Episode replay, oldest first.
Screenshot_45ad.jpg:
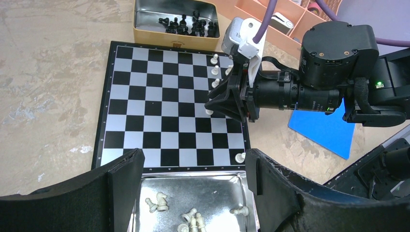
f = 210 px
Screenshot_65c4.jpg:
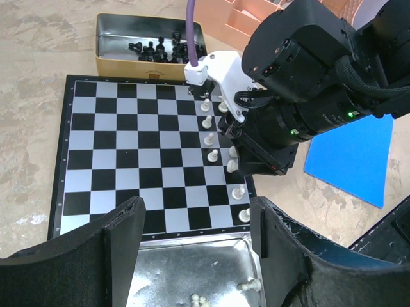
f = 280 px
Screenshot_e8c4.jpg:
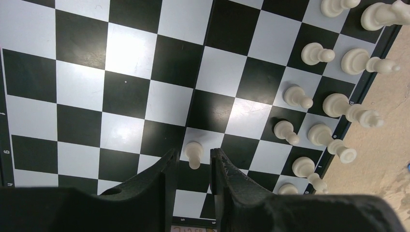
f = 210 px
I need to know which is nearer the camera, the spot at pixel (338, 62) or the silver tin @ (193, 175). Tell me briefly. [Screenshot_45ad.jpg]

The spot at pixel (338, 62).

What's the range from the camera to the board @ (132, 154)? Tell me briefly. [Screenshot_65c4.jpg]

Estimated at 40.9 cm.

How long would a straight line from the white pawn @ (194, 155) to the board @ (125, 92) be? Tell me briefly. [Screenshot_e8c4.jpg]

Looks like 7.1 cm.

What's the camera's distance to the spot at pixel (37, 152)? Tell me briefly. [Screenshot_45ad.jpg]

I'd say 33.7 cm.

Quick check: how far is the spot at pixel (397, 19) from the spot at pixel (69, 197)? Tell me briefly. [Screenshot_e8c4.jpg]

Close to 18.9 cm.

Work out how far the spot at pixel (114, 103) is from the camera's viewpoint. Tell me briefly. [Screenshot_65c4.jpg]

Depth: 44.3 cm.

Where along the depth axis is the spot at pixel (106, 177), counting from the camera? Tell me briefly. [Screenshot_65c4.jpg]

I'd estimate 38.4 cm.

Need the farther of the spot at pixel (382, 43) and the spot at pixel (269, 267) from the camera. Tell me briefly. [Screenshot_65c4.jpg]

It's the spot at pixel (382, 43).

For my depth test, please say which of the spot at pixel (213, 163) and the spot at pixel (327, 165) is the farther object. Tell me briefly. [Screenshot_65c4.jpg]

the spot at pixel (327, 165)

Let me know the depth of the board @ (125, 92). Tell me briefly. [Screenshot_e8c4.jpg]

15.1 cm from the camera.

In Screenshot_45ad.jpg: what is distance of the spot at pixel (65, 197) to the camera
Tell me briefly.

Its depth is about 6.5 cm.

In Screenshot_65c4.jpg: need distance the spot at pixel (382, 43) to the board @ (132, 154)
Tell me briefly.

It's about 32.8 cm.

